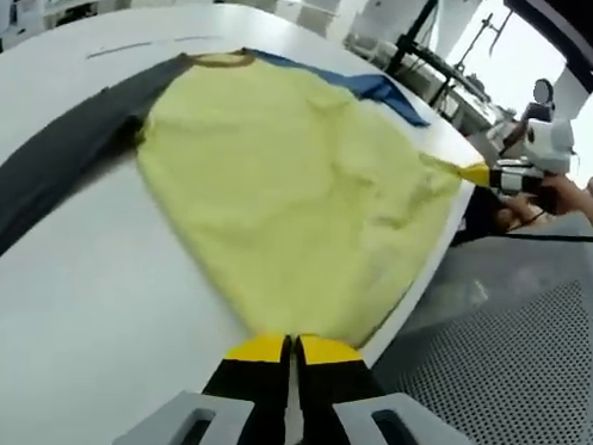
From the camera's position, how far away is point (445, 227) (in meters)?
0.260

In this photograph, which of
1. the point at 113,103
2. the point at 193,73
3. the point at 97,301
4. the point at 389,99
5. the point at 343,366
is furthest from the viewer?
the point at 389,99

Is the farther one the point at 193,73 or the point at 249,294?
the point at 193,73

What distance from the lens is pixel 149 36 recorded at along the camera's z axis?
0.351 meters

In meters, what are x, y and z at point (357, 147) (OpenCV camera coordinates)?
(0.068, -0.083, 0.267)

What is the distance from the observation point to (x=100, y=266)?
119 mm

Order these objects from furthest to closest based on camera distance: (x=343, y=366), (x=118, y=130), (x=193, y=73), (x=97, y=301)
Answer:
(x=193, y=73)
(x=118, y=130)
(x=97, y=301)
(x=343, y=366)

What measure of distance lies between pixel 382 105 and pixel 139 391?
20.43 inches

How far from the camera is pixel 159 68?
265mm

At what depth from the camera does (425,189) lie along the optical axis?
279mm

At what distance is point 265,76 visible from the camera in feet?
1.058

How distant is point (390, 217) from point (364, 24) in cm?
386.6

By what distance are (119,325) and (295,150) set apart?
20.3 centimetres

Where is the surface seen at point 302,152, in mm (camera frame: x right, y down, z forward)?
(6, -67, 237)

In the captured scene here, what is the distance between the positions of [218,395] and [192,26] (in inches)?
27.03

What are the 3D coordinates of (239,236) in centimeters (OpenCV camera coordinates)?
(-3.7, 0.9, 16.2)

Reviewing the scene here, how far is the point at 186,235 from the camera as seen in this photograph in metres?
0.153

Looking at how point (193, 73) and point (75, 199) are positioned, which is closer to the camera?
point (75, 199)

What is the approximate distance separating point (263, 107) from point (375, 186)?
0.496ft

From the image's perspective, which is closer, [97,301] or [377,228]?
[97,301]

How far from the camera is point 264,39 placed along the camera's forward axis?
1.571ft

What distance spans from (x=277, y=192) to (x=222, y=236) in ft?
0.185

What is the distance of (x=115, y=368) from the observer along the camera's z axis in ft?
0.299
